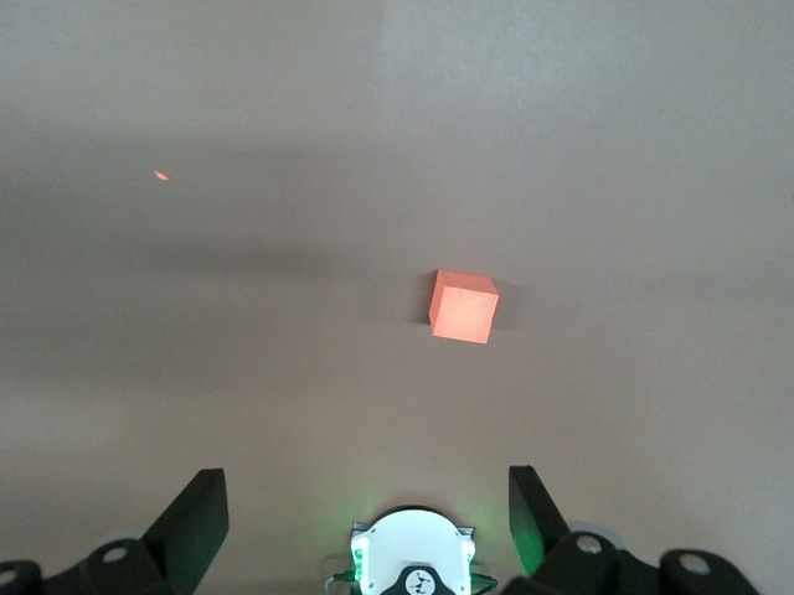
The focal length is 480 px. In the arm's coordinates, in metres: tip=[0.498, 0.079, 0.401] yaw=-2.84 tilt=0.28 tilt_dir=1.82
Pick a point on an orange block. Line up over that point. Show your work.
Orange block: at (464, 298)
Spot straight below the gripper: (391, 213)
Offset right in the image ≈ 0.079 m
Offset up in the image ≈ -0.080 m
Image right, in the arm's axes = (cos(yaw), sin(yaw)) = (cos(-2.84), sin(-2.84)) = (-0.955, -0.297)
Image up, in the arm's axes = (-sin(yaw), cos(yaw)) = (0.297, -0.955)
Move = offset right * image right + offset up * image up = 0.079 * (-0.955, -0.297) + (-0.080) * (0.297, -0.955) = (-0.099, 0.053) m
Goal = tip + move = (0.498, 0.079) + (-0.099, 0.053) = (0.399, 0.132) m
Distance to move = sqrt((-0.099)^2 + 0.053^2) = 0.112 m
Lined up already (within 0.02 m)? 0.112 >= 0.02, so no
